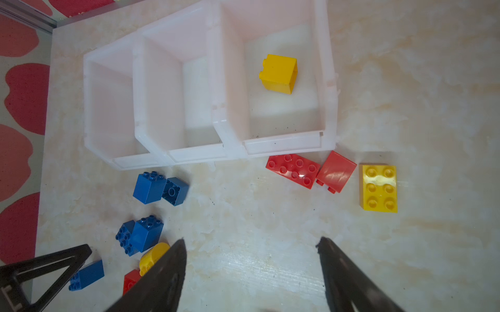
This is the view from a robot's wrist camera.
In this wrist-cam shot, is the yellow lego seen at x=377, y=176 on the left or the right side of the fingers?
right

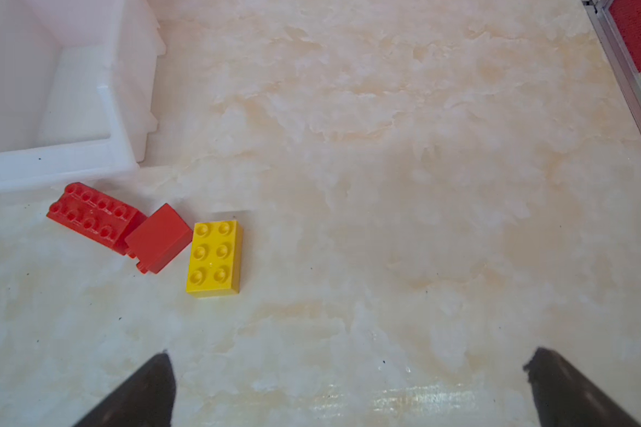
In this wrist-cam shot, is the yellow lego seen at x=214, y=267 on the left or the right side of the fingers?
left

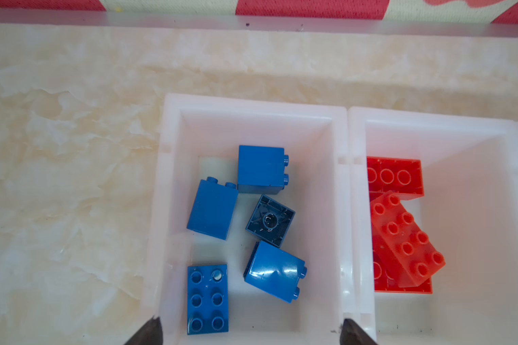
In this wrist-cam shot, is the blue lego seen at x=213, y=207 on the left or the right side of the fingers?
left

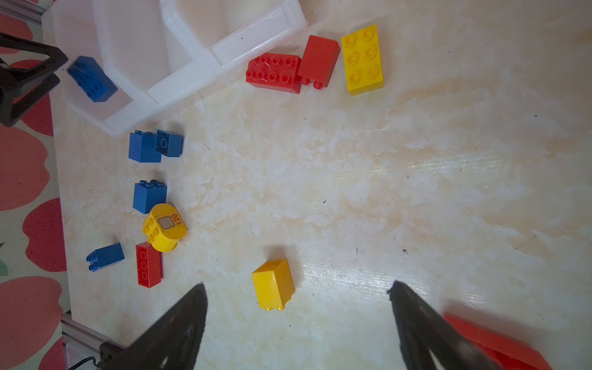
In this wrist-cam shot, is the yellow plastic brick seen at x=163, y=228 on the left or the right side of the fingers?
left

